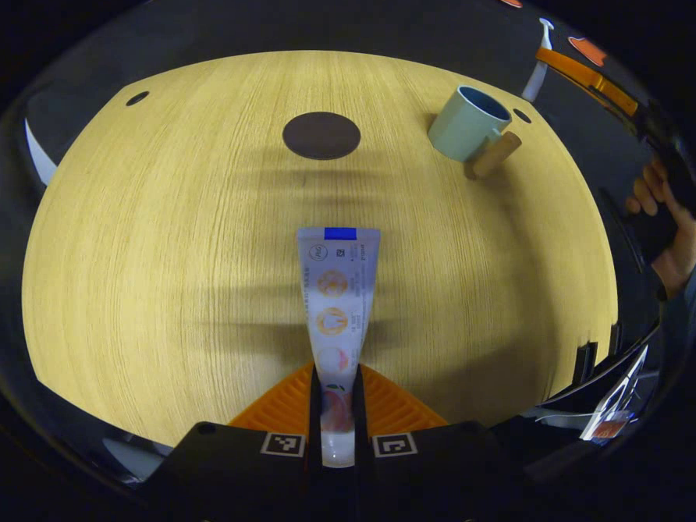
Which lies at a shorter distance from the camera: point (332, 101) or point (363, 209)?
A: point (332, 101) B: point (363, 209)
B
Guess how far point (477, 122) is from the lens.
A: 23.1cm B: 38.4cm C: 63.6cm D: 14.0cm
A
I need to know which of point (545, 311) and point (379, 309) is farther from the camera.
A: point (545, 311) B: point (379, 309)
A
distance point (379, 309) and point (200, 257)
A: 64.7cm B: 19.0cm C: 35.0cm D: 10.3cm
B
